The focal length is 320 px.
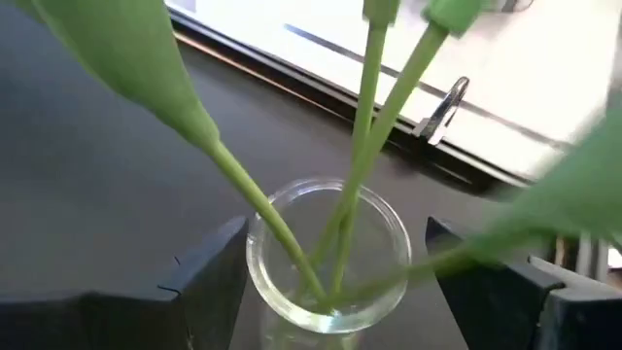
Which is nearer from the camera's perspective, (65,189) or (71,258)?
(71,258)

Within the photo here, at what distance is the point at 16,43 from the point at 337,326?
48.5 centimetres

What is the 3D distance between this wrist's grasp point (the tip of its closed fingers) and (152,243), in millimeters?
184

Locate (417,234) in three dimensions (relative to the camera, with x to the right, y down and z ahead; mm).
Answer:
(81, 47, 254)

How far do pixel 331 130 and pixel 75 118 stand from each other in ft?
0.812

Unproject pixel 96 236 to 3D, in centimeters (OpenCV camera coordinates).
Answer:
(-16.4, 4.5, 23.2)

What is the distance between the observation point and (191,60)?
1.210 feet

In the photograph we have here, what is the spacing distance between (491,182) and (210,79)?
1.004 ft

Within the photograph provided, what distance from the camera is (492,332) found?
0.241 feet

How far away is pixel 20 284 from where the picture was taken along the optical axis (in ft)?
0.683

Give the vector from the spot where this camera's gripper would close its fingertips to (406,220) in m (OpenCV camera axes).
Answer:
(0.064, 0.018, 0.153)

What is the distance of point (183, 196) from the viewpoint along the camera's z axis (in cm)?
25.9

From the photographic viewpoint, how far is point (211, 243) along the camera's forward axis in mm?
83

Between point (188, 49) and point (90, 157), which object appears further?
point (188, 49)

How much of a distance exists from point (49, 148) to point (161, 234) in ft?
0.470

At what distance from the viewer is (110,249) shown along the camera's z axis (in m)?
0.227

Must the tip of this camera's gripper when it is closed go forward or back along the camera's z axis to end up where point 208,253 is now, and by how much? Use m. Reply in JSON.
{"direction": "back", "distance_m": 0.032}

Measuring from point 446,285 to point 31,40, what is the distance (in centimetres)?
49.9

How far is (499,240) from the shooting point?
0.066 m

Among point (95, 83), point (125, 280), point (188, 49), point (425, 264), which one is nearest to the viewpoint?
point (425, 264)

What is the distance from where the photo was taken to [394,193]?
0.910ft

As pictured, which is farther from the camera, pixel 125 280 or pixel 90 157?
pixel 90 157

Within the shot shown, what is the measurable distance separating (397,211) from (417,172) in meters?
0.049

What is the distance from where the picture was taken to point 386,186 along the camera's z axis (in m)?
0.281

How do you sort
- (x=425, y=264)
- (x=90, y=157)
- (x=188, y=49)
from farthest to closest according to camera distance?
(x=188, y=49)
(x=90, y=157)
(x=425, y=264)

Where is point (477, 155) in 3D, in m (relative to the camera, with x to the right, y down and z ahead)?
(0.146, -0.019, 0.286)

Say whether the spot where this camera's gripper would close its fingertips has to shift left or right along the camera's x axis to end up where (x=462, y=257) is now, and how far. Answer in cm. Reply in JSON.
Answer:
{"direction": "right", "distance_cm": 2.5}
